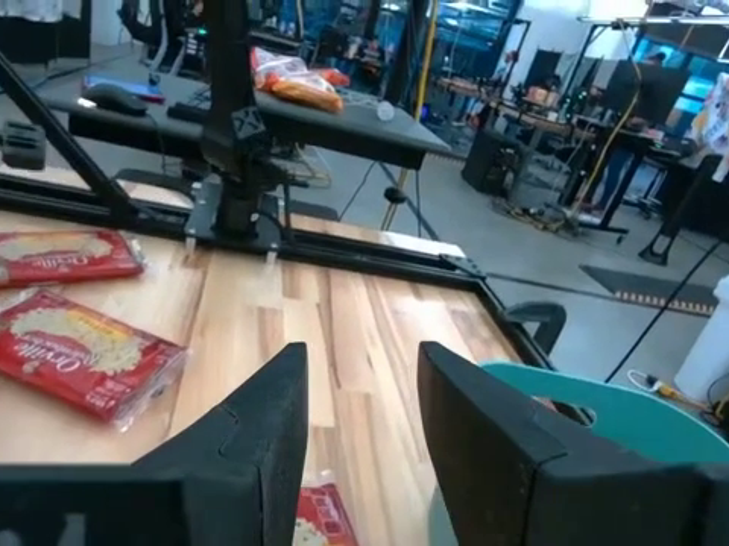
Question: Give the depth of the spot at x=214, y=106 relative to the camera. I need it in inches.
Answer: 22.6 inches.

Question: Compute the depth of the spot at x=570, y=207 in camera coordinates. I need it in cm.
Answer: 441.7 centimetres.

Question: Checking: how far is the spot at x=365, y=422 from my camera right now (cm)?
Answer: 44.0 centimetres.

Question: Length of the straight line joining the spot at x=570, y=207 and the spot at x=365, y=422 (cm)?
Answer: 441.1 centimetres.

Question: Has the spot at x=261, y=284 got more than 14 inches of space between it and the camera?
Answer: Yes.

